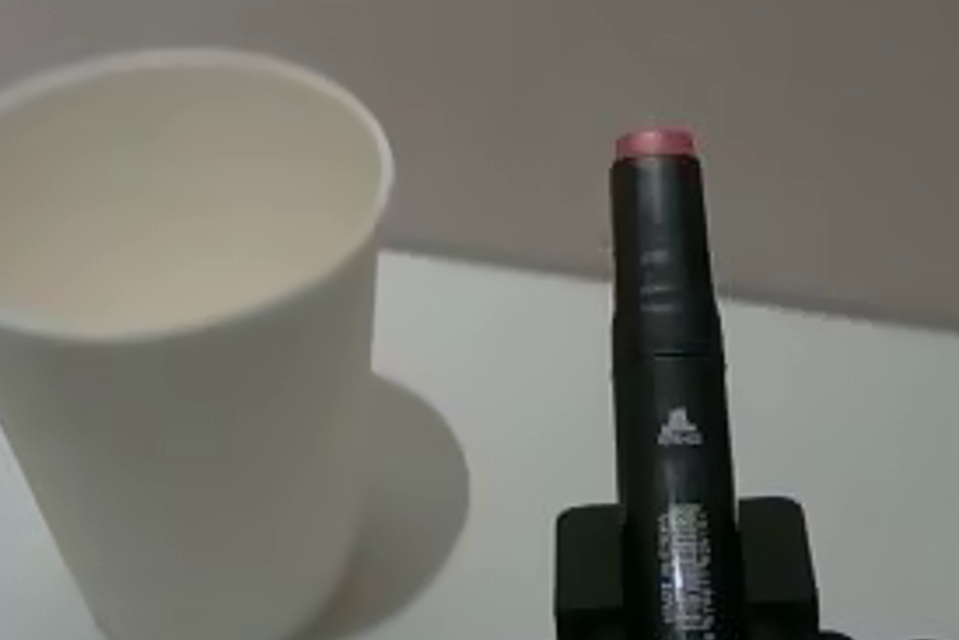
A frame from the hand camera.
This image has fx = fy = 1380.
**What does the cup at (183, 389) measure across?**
about 78 mm

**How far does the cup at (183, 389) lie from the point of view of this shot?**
about 237 mm

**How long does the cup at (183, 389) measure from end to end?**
about 125 mm

